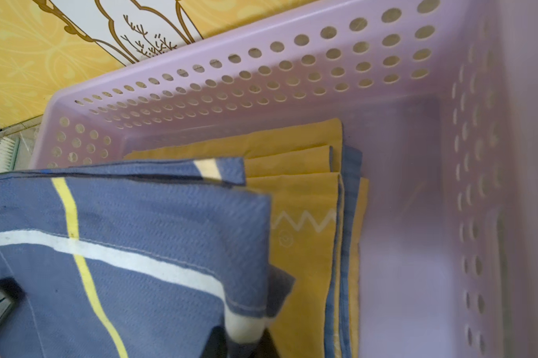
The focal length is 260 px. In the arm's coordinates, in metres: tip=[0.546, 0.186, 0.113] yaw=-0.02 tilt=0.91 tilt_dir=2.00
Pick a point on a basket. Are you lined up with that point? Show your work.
Basket: at (420, 56)
Going straight down, the gripper lands at: (303, 315)
Gap right in the picture: about 0.084 m
Gap up in the picture: about 0.130 m
Picture right, in the arm's axes = (cos(yaw), sin(yaw)) = (cos(-0.02), sin(-0.02)) = (1.000, -0.020)
Picture up, in the arm's axes = (-sin(yaw), cos(yaw)) = (0.020, 1.000)
Move = gap right * picture right + gap up * picture up = 0.084 * (1.000, -0.020) + 0.130 * (0.020, 1.000) = (0.087, 0.128) m
New position = tip + move = (0.546, 0.186) + (0.087, 0.128) = (0.633, 0.314) m
Distance to move = sqrt(0.087^2 + 0.128^2) = 0.155 m
Lined up (within 0.02 m)? 0.155 >= 0.02, so no
